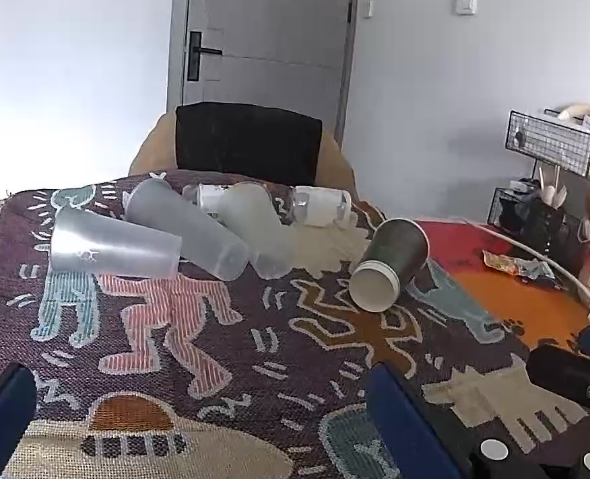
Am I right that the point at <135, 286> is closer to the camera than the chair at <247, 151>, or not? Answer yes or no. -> Yes
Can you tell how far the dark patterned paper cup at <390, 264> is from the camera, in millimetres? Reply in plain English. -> The dark patterned paper cup at <390, 264> lies at roughly 506 millimetres from the camera.
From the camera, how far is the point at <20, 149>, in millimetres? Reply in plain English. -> The distance between the lens and the point at <20, 149> is 1664 millimetres.
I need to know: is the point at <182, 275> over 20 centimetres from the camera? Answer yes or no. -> Yes
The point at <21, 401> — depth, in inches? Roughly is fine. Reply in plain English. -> The point at <21, 401> has a depth from the camera of 3 inches.
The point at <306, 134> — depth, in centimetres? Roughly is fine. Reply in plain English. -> In camera coordinates, the point at <306, 134> has a depth of 92 centimetres.
